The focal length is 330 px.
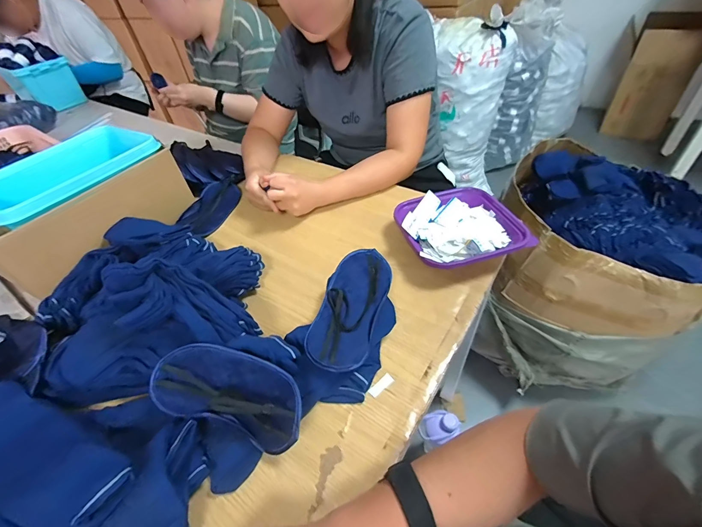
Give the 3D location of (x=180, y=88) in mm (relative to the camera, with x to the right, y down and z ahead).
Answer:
(-558, -573, 1082)

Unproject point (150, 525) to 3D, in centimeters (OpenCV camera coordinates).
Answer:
(-18.8, 24.6, 31.1)

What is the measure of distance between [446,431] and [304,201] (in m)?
0.694

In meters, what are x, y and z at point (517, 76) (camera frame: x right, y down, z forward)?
(0.802, -0.901, 1.596)

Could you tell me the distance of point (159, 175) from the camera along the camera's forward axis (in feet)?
2.143

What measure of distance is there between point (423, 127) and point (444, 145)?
1040 mm

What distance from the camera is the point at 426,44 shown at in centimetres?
65.3

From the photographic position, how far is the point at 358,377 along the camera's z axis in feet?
1.344

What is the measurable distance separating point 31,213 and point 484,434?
0.695 m

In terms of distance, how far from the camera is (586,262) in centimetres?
81.5

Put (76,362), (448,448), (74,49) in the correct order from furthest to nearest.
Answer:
(74,49) → (76,362) → (448,448)

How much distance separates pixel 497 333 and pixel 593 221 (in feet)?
1.365

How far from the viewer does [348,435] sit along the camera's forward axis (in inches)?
15.09

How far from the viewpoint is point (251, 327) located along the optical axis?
43.0 centimetres

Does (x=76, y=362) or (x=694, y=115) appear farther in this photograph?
(x=694, y=115)

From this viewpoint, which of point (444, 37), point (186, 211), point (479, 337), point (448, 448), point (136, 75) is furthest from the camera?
point (136, 75)

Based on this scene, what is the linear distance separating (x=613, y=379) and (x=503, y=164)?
1347mm

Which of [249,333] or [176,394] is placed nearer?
[176,394]

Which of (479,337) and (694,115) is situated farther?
(694,115)

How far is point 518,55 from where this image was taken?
157.2 centimetres

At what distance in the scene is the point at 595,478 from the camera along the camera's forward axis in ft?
0.779

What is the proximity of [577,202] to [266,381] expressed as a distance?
1075 mm

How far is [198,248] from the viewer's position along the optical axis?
0.577 metres
